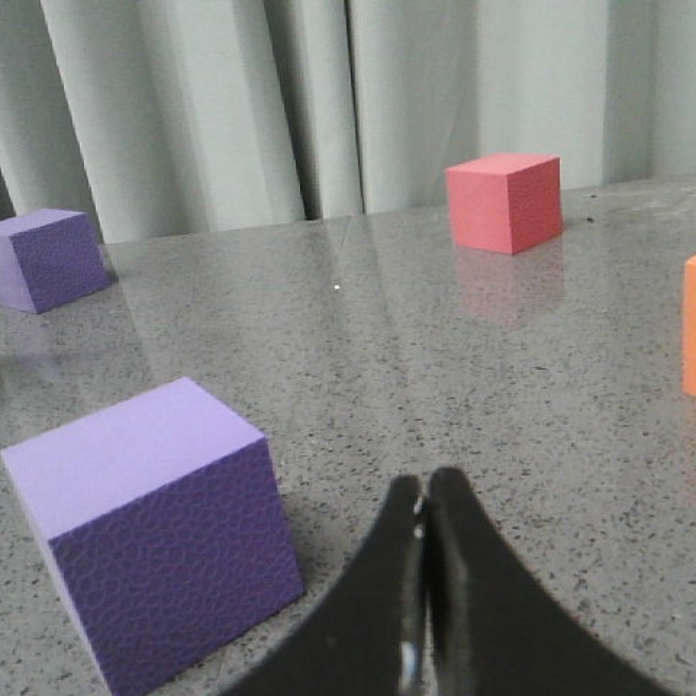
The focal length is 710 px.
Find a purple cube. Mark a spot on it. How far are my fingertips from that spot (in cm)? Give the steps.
Where the fingertips would meet: at (440, 527), depth ≈ 11.7 cm
Purple cube: at (158, 527), depth ≈ 19.3 cm
Ahead = object depth - fingertip depth = 19.3 - 11.7 = 7.6 cm
Right of the fingertips ≈ -7.4 cm
Down from the fingertips ≈ 2.1 cm
Total distance = sqrt(ahead^2 + right^2 + down^2) = sqrt(7.6^2 + (-7.4)^2 + 2.1^2) = 10.8 cm
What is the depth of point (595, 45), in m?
0.632
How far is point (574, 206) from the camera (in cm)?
62.2
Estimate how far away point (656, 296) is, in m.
0.421
